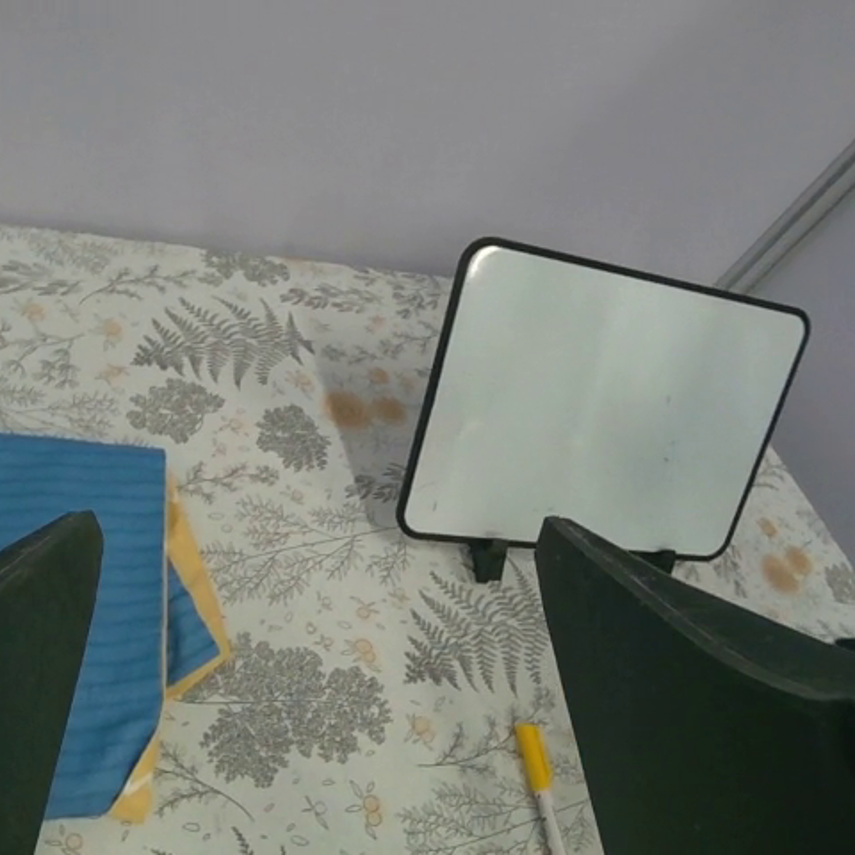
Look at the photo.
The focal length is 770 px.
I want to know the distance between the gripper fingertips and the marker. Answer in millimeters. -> 404
